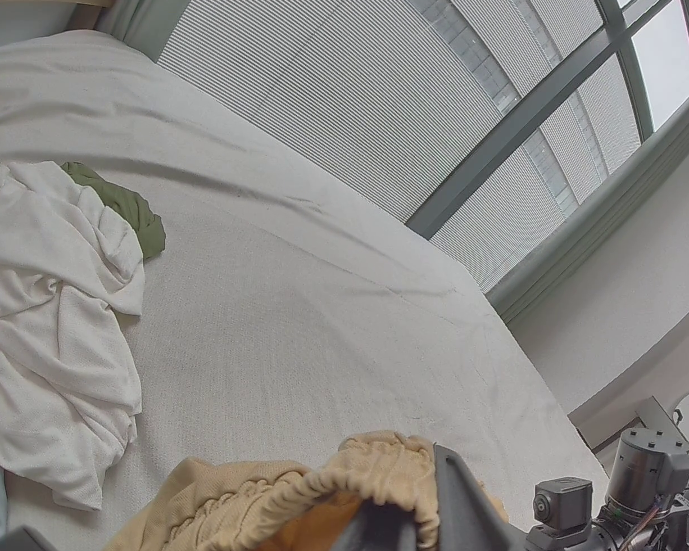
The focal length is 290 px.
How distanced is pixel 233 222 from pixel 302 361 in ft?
0.828

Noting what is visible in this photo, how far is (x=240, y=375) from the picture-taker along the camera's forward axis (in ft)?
0.924

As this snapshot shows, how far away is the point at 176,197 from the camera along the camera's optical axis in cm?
41.1

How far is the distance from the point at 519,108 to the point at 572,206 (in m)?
0.748

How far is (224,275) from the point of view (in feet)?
1.213

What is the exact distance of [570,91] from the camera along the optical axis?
99.8 centimetres

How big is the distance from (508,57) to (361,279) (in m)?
1.292

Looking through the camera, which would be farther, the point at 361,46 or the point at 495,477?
the point at 361,46

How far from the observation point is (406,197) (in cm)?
141.0

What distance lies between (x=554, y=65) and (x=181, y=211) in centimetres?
169.6

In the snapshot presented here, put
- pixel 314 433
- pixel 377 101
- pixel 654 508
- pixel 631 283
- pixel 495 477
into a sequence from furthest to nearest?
pixel 631 283, pixel 377 101, pixel 495 477, pixel 314 433, pixel 654 508

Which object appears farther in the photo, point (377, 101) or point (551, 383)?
point (551, 383)

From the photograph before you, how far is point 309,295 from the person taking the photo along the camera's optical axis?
0.448 m

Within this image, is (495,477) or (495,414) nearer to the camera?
(495,477)

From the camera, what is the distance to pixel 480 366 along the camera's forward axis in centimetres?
63.7

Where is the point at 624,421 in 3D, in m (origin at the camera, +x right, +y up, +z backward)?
(2.074, -1.116, -1.370)

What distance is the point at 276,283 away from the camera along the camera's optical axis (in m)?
0.420

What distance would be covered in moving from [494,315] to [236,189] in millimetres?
1141

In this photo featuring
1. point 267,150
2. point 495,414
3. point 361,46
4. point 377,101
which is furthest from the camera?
point 377,101

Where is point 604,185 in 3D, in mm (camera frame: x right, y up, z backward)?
(1530, 602, -1276)

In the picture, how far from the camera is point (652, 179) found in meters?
1.203

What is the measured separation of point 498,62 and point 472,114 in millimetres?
277

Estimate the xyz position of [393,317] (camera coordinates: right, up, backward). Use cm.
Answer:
(9.4, -8.1, -55.7)
